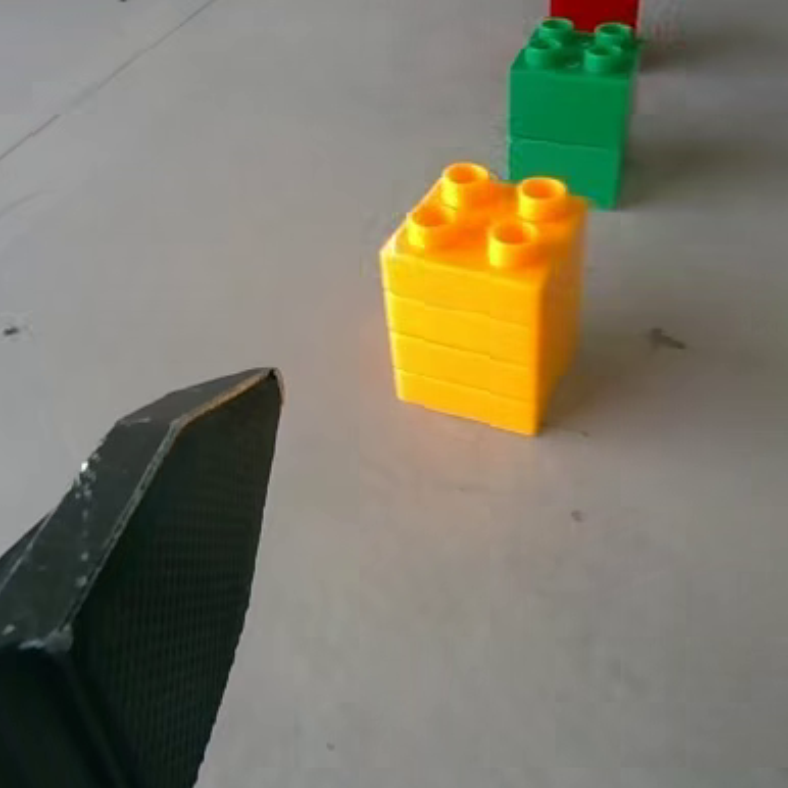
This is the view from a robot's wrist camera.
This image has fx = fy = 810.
Prompt: Suppose a robot drags the green cube near (568, 78) a little to the left. Relative to the image, is that toward the centre or away from the centre?
Response: Toward the centre.

Prompt: Suppose a robot must pull the green cube near (568, 78), not push it, so it lines up with the image centre. Which side of the green cube near (568, 78) should the gripper hold, right or left?
Response: Left.

